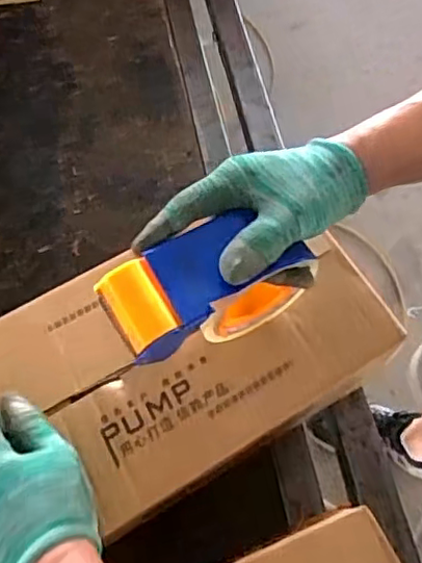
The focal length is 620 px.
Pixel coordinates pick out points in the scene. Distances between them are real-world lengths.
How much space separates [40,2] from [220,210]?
569 millimetres

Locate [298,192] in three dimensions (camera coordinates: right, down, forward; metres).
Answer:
(0.060, -0.064, 0.425)

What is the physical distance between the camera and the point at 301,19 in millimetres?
1775

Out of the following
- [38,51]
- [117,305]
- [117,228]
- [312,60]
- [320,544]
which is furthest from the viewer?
[312,60]

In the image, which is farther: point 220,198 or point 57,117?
point 57,117

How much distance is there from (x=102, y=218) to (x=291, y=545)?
0.39 m

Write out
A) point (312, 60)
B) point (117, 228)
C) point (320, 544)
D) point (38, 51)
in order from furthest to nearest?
point (312, 60)
point (38, 51)
point (117, 228)
point (320, 544)

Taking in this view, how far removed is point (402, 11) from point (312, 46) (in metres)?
0.33

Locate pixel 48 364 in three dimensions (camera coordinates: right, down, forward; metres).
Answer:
(-0.129, 0.061, 0.509)

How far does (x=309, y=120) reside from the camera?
1.85 meters

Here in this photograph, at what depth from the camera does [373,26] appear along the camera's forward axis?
71.58 inches

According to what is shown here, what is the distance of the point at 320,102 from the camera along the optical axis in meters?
1.83

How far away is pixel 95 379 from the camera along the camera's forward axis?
19.94 inches

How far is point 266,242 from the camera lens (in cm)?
41.0

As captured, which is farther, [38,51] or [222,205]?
[38,51]

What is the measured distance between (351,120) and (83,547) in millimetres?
1672

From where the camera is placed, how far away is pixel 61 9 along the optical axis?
2.675 feet

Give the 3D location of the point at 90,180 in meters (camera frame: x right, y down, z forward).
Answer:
(-0.144, -0.123, 0.727)

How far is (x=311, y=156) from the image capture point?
17.32 inches

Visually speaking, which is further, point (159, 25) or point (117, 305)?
point (159, 25)

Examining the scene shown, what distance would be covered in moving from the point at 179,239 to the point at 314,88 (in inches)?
60.52

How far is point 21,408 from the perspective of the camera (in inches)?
18.75

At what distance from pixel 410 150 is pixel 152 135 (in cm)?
38.4
